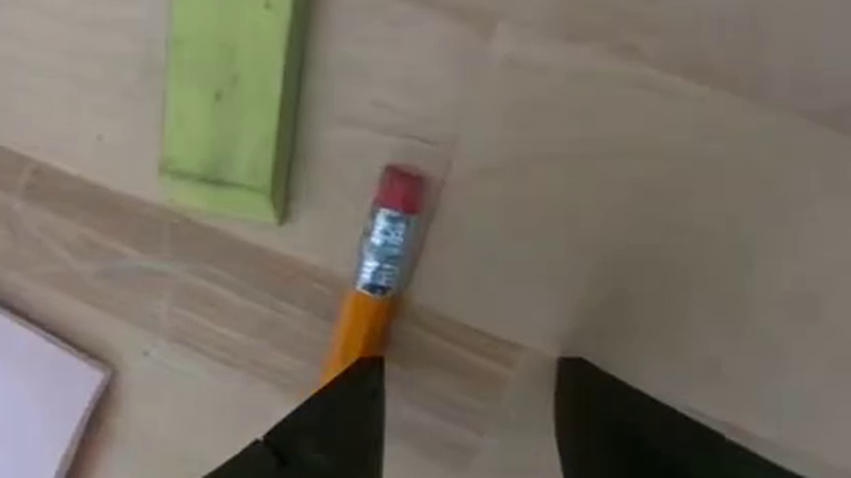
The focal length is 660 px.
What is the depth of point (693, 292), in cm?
9.7
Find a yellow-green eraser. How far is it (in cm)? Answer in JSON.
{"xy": [236, 61], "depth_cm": 9.6}
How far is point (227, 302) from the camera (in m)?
0.116
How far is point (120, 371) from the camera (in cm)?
12.5
